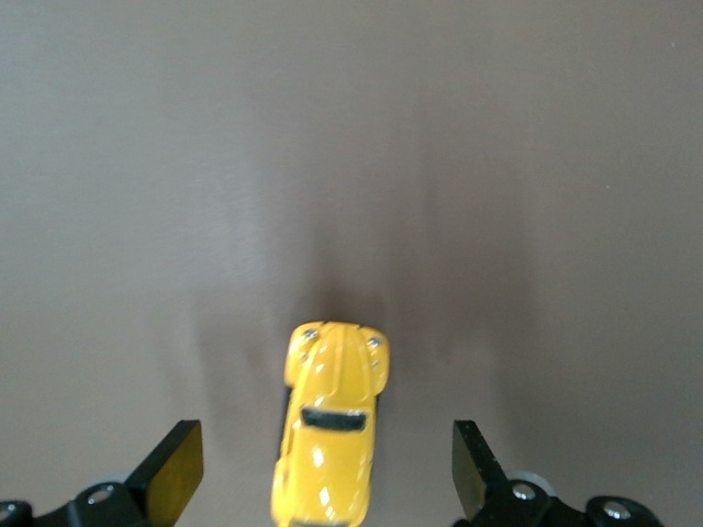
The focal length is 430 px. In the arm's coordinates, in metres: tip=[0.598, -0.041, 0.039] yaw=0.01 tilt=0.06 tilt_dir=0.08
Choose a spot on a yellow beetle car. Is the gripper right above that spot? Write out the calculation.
Yellow beetle car: pixel (335, 359)
Spot straight below the gripper: (328, 417)
Offset right in the picture ≈ 0.003 m
Offset up in the picture ≈ 0.022 m
Picture right, in the arm's axes = (cos(yaw), sin(yaw)) = (cos(0.01), sin(0.01)) = (1.000, 0.010)
Picture up, in the arm's axes = (-sin(yaw), cos(yaw)) = (-0.010, 1.000)
Move = offset right * picture right + offset up * picture up = 0.003 * (1.000, 0.010) + 0.022 * (-0.010, 1.000) = (0.003, 0.022) m
Target = tip + move = (0.598, -0.041) + (0.003, 0.022) = (0.601, -0.019) m
Length of the move = sqrt(0.003^2 + 0.022^2) = 0.022 m
Lined up (within 0.02 m)? 0.022 >= 0.02, so no
